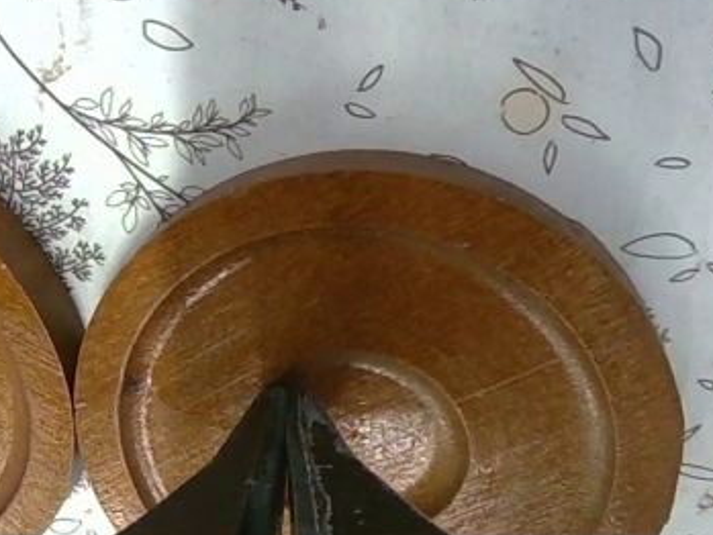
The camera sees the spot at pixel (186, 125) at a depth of 13.5 centimeters.
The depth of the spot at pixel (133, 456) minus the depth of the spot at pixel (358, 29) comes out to 2.6 centimeters.
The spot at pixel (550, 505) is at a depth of 14.7 centimeters.
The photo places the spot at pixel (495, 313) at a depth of 13.4 centimeters.
